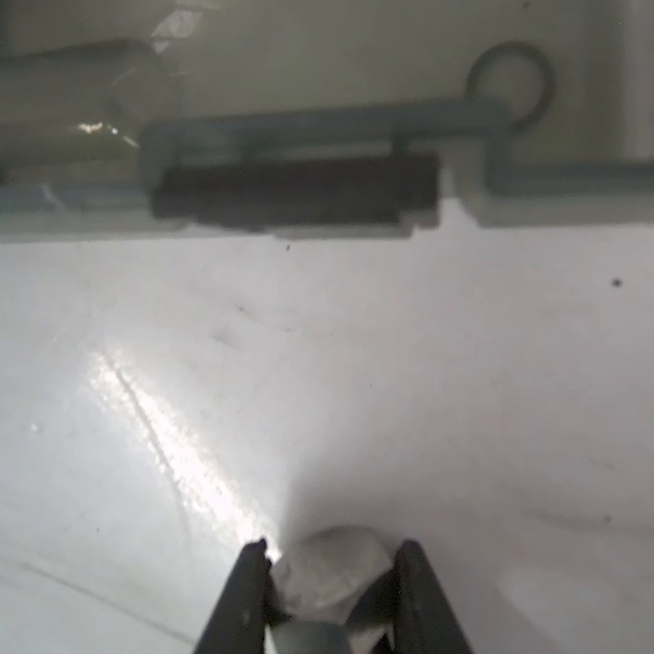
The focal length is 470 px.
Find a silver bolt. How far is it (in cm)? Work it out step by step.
Pixel: (332, 576)
Endpoints: (272, 638), (386, 635)
Size in the image = sqrt((386 - 272)^2 + (638 - 635)^2) = 114 px
Actual size: about 1.8 cm
Distance from the camera = focal length * actual size / size in the image = 470 * 1.8 / 114 = 7.4 cm
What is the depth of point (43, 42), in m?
0.113
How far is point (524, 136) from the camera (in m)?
0.088
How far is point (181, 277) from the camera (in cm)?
10.7
